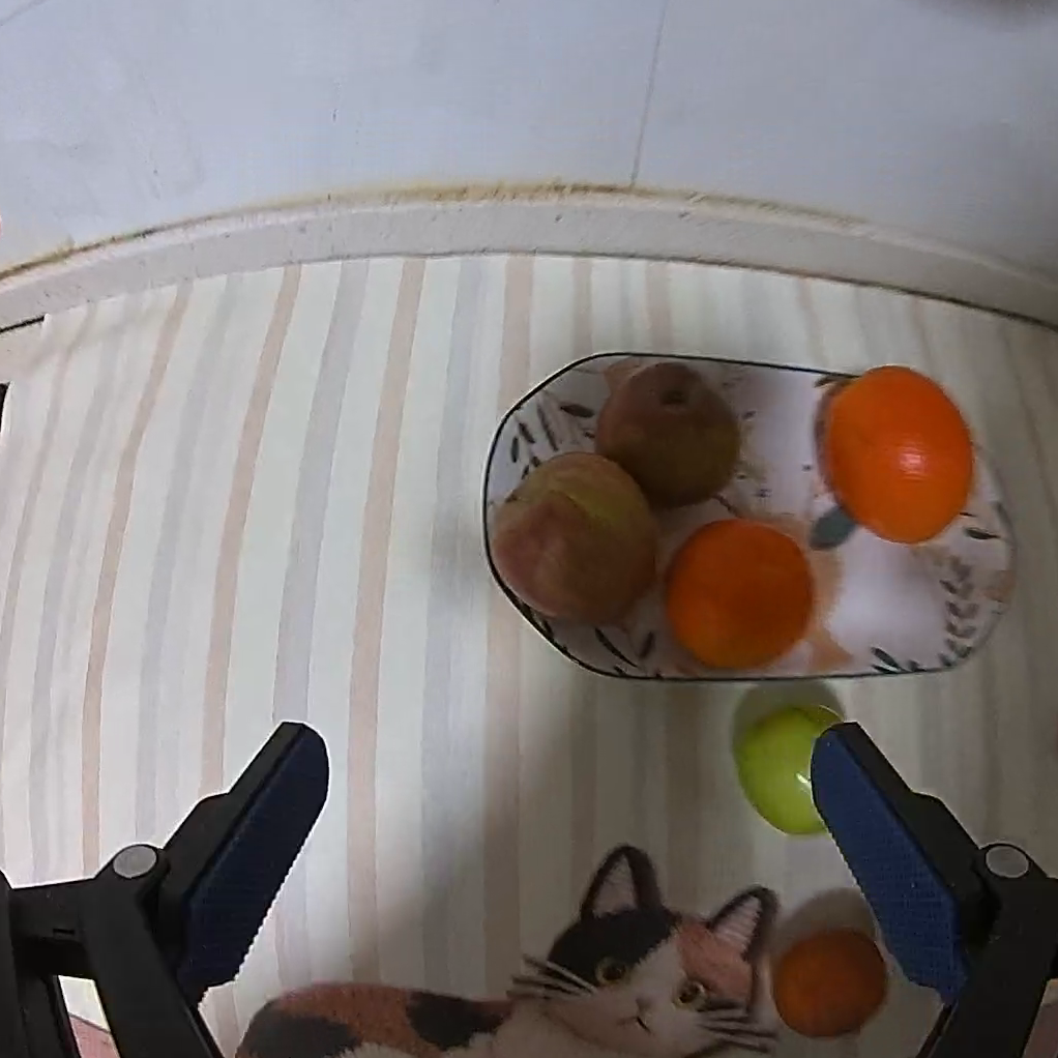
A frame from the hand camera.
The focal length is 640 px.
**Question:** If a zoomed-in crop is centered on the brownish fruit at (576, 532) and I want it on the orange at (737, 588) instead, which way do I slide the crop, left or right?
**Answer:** right

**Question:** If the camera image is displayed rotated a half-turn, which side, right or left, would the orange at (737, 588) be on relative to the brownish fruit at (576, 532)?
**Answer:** left

